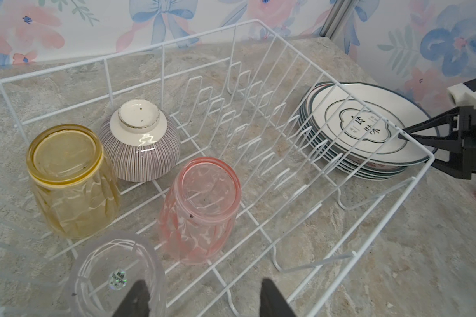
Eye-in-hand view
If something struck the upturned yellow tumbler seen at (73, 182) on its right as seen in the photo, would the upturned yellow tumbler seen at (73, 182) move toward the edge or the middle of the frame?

The edge

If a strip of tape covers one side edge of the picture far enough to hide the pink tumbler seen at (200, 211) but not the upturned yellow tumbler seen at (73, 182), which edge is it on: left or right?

Right

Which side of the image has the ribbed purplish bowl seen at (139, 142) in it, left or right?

Left

